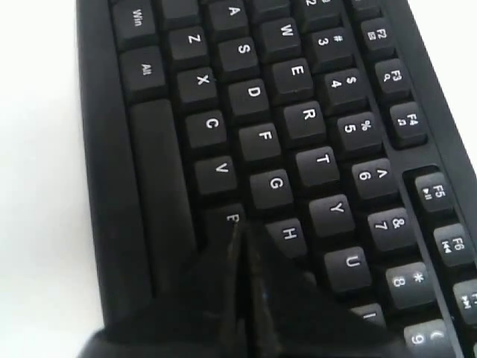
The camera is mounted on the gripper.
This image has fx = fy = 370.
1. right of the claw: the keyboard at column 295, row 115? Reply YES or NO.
YES
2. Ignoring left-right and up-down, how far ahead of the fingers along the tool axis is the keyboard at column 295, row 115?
The gripper's remaining advance to be level with the keyboard at column 295, row 115 is 3.6 cm.
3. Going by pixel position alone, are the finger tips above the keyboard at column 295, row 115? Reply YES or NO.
NO.
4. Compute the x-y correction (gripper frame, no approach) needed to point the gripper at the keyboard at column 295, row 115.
Aligning the claw with the keyboard at column 295, row 115 in the gripper frame takes 2.1 cm right and 4.2 cm up.
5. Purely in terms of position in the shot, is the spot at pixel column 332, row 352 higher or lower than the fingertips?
In the shot, the spot at pixel column 332, row 352 appears lower than the fingertips.
